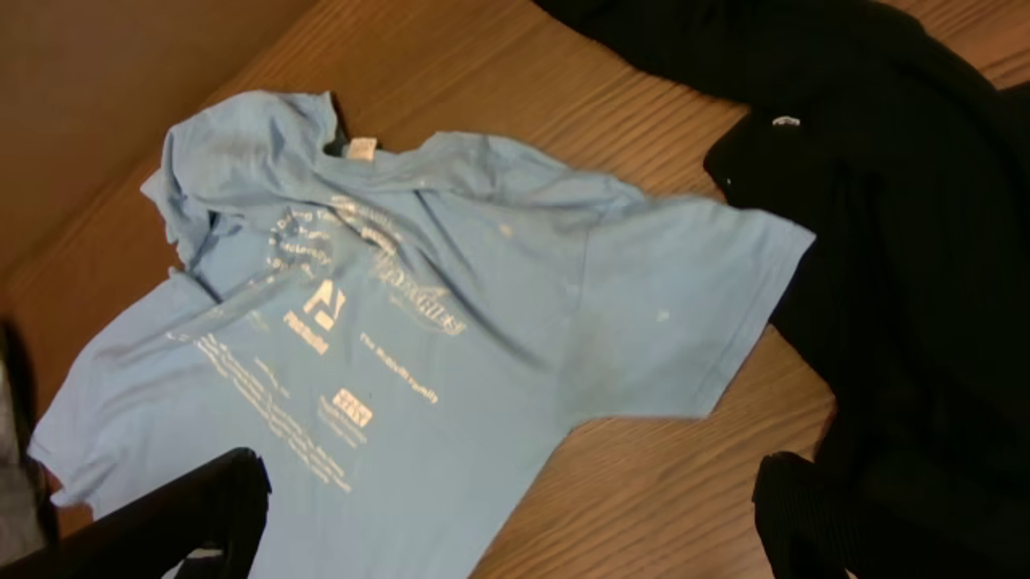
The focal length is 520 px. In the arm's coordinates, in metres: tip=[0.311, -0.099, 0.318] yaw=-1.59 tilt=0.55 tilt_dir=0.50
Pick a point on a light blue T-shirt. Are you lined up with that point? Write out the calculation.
Light blue T-shirt: at (438, 299)
Where the gripper would land: (634, 351)
Error right in the picture ≈ -0.170 m
Error up in the picture ≈ 0.040 m
Picture right, in the arm's axes = (cos(yaw), sin(yaw)) = (cos(-1.59), sin(-1.59)) = (-0.019, -1.000)
Picture up, in the arm's axes = (-sin(yaw), cos(yaw)) = (1.000, -0.019)
Move = error right × picture right + error up × picture up = -0.170 × (-0.019, -1.000) + 0.040 × (1.000, -0.019) = (0.043, 0.169) m
New position = tip + move = (0.311, -0.099) + (0.043, 0.169) = (0.354, 0.070) m
Length of the move = √(0.043² + 0.169²) = 0.174 m
Lined up (within 0.02 m)? 0.174 ≥ 0.02, so no
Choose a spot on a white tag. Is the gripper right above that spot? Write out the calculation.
White tag: at (362, 145)
Where the gripper would land: (634, 351)
Error right in the picture ≈ -0.244 m
Error up in the picture ≈ 0.181 m
Picture right, in the arm's axes = (cos(yaw), sin(yaw)) = (cos(-1.59), sin(-1.59)) = (-0.019, -1.000)
Picture up, in the arm's axes = (-sin(yaw), cos(yaw)) = (1.000, -0.019)
Move = error right × picture right + error up × picture up = -0.244 × (-0.019, -1.000) + 0.181 × (1.000, -0.019) = (0.186, 0.241) m
New position = tip + move = (0.311, -0.099) + (0.186, 0.241) = (0.497, 0.142) m
Length of the move = √(0.186² + 0.241²) = 0.304 m
Lined up (within 0.02 m)? 0.304 ≥ 0.02, so no
